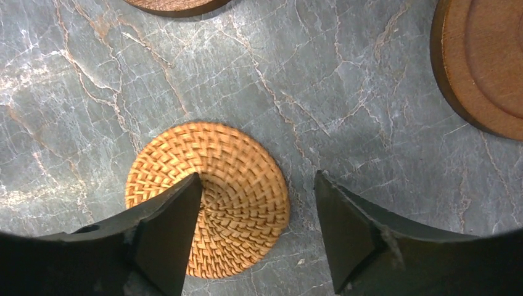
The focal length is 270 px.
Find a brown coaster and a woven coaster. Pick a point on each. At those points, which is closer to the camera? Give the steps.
Brown coaster: at (476, 35), depth ≈ 12.4 cm
Woven coaster: at (206, 148), depth ≈ 15.1 cm
Depths: 12.4 < 15.1
Closer: brown coaster
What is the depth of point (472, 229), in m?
0.152
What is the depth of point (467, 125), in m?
0.141
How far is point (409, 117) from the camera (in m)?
0.143
